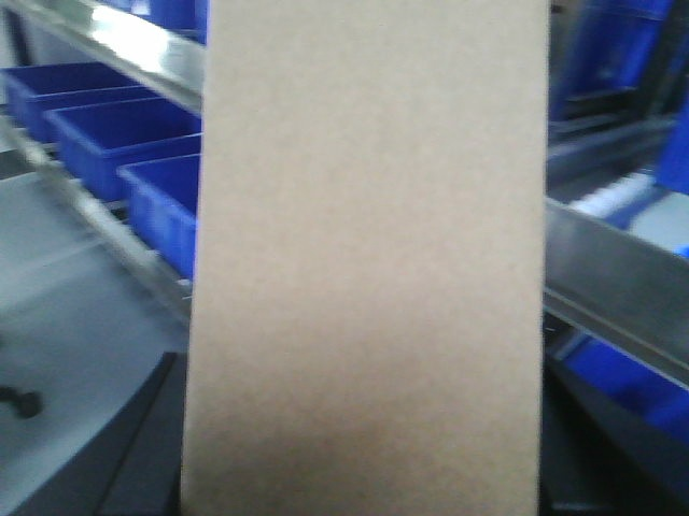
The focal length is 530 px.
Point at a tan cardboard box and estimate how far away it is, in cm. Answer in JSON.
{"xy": [366, 247], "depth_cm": 7.5}
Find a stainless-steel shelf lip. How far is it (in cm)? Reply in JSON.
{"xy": [619, 284], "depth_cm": 45.8}
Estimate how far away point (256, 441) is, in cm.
7.7
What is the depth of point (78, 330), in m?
1.559
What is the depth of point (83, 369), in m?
1.467
